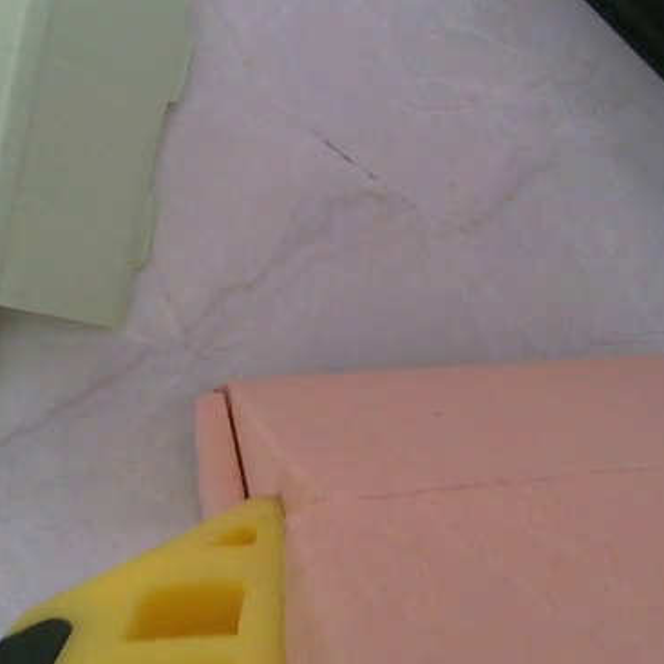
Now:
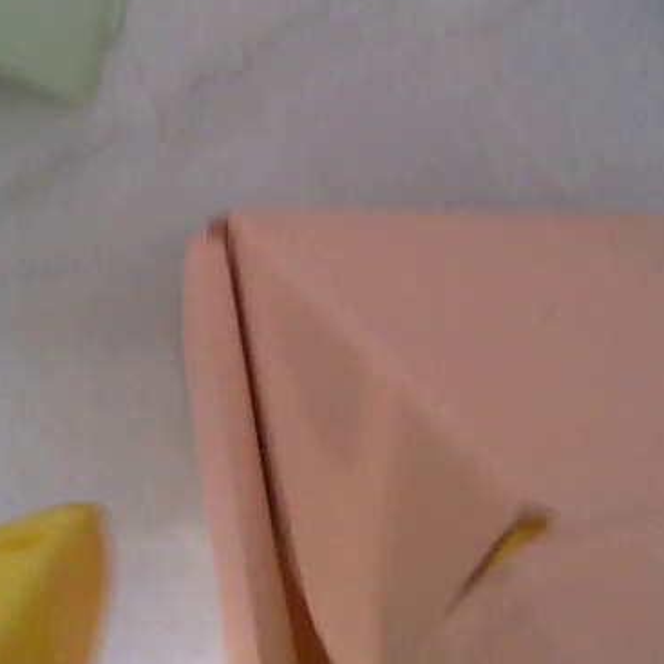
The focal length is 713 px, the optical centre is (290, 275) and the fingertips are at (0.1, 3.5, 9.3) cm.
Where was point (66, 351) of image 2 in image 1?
[105, 549]
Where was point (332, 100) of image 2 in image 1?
[337, 302]
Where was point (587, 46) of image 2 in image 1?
[567, 231]
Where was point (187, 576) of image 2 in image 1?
out of view
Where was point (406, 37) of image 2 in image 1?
[401, 239]
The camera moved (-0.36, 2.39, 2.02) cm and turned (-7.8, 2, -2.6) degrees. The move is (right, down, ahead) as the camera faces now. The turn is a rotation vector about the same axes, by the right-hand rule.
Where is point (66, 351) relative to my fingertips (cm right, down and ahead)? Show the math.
In image 1: (105, 549)
Lens distortion: small
With the camera's turn undone = (105, 549) rotated by (7.8, -2, 2.6) degrees = (77, 436)
Disparity in y = 436 - 351 = 85 px
Pixels from centre = 436 - 275 = 161 px
Depth = (focal length × move down - pixels from centre × move ahead) / disparity = (713 × 2.39 - 161 × 2.02) / 85 = (1704.07 - 325.22) / 85 = 1378.85 / 85 = 16.2 cm
Right of the camera = (x - centre x) × depth / focal length = (66 - 290) × 16.2 / 713 = -5.1 cm
Down from the camera = (y - centre y) × depth / focal length = (351 - 275) × 16.2 / 713 = 1.7 cm
Offset = (right, down, depth) - fingertips = (-5.1, 1.7, 16.2) - (0.1, 3.5, 9.3) = (-5.2, -1.8, 6.9) cm
Between the fingers? no
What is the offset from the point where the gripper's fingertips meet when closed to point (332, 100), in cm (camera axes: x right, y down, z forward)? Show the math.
In image 1: (337, 302)
Lens distortion: small
With the camera's turn undone = (337, 302) rotated by (7.8, -2, 2.6) degrees = (313, 206)
Disparity in y = 206 - 100 = 106 px
Pixels from centre = 206 - 275 = -69 px
Depth = (focal length × move down - pixels from centre × move ahead) / disparity = (713 × 2.39 - (-69) × 2.02) / 106 = (1704.07 - (-139.38)) / 106 = 1843.45 / 106 = 17.4 cm
Right of the camera = (x - centre x) × depth / focal length = (332 - 290) × 17.4 / 713 = 1.0 cm
Down from the camera = (y - centre y) × depth / focal length = (100 - 275) × 17.4 / 713 = -4.3 cm
Offset = (right, down, depth) - fingertips = (1.0, -4.3, 17.4) - (0.1, 3.5, 9.3) = (0.9, -7.8, 8.1) cm
Between the fingers? no
